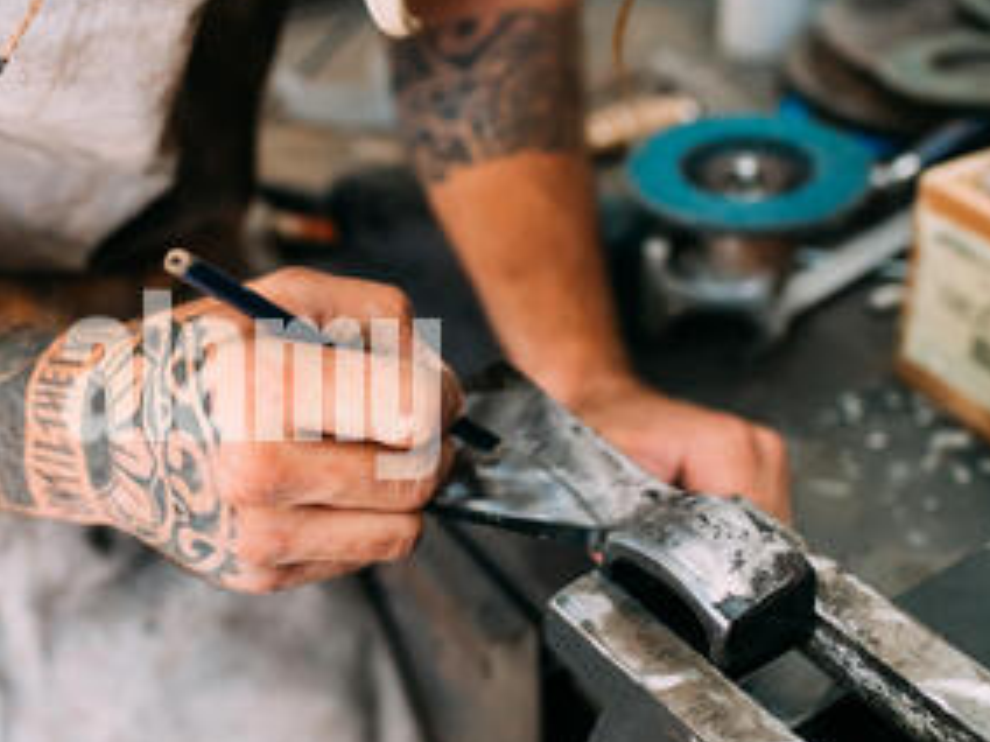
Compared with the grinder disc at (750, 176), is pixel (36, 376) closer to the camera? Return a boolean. true
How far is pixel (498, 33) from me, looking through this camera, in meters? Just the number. 0.969
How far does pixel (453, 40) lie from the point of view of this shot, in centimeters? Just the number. 97.4
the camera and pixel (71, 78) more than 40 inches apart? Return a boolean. false
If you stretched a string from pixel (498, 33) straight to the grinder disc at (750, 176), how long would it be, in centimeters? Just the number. 14.1
